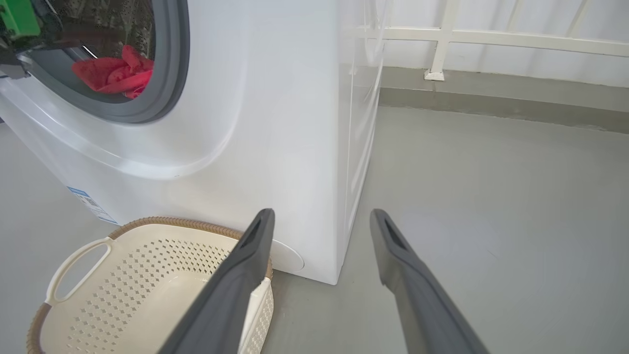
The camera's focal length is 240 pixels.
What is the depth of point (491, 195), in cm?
60.0
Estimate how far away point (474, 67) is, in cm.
101.4
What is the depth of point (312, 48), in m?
0.17
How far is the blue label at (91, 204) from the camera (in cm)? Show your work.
True size ≈ 10.9 cm
Edge pixels: (74, 188), (110, 223)
Size in pixels = √((110 - 74)² + (223 - 188)²) = 50 px
Depth = focal length · true size / size in pixels = 240 · 10.9 / 50 = 52.3 cm
